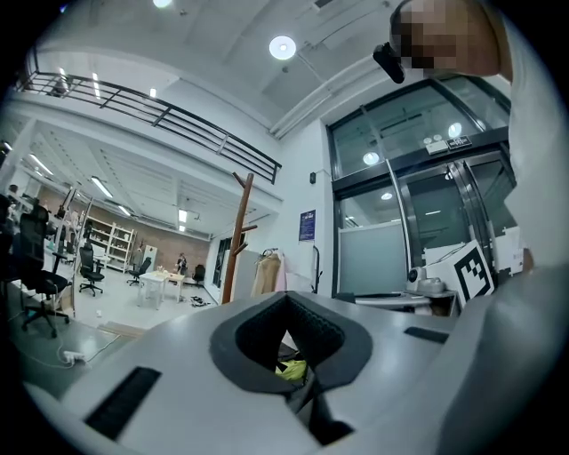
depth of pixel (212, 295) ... 4.71 meters
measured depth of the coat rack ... 0.57 meters
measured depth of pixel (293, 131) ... 3.20 meters
